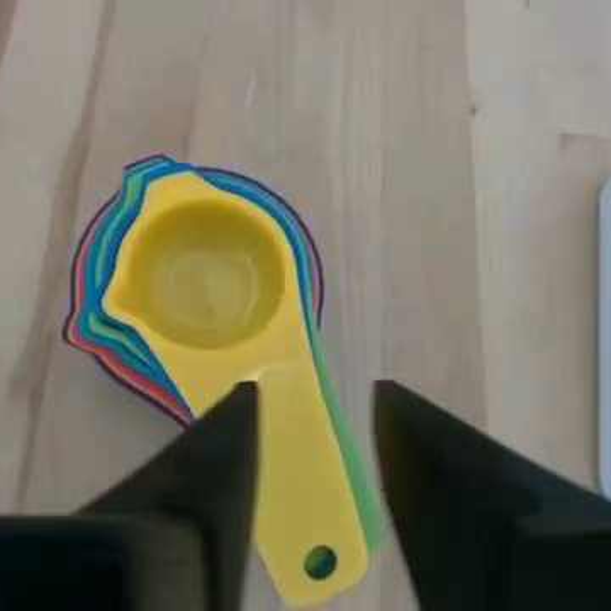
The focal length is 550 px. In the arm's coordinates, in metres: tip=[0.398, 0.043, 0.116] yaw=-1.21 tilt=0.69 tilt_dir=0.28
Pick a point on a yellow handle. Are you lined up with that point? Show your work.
Yellow handle: at (301, 494)
Spot straight below the gripper: (286, 430)
Offset right in the picture ≈ 0.004 m
Offset up in the picture ≈ -0.017 m
Picture right, in the arm's axes = (cos(yaw), sin(yaw)) = (cos(-1.21), sin(-1.21)) = (0.353, -0.936)
Picture up, in the arm's axes = (-sin(yaw), cos(yaw)) = (0.936, 0.353)
Move = offset right × picture right + offset up × picture up = 0.004 × (0.353, -0.936) + (-0.017) × (0.936, 0.353) = (-0.015, -0.010) m
New position = tip + move = (0.398, 0.043) + (-0.015, -0.010) = (0.383, 0.033) m
Length of the move = √((-0.015)² + (-0.010)²) = 0.018 m
Lined up (within 0.02 m)? 0.018 < 0.02, so yes
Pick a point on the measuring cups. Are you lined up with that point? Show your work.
Measuring cups: at (199, 289)
Spot straight below the gripper: (286, 430)
Offset right in the picture ≈ -0.026 m
Offset up in the picture ≈ 0.044 m
Picture right, in the arm's axes = (cos(yaw), sin(yaw)) = (cos(-1.21), sin(-1.21)) = (0.353, -0.936)
Picture up, in the arm's axes = (-sin(yaw), cos(yaw)) = (0.936, 0.353)
Move = offset right × picture right + offset up × picture up = -0.026 × (0.353, -0.936) + 0.044 × (0.936, 0.353) = (0.032, 0.040) m
New position = tip + move = (0.398, 0.043) + (0.032, 0.040) = (0.430, 0.083) m
Length of the move = √(0.032² + 0.040²) = 0.051 m
Lined up (within 0.02 m)? 0.051 ≥ 0.02, so no
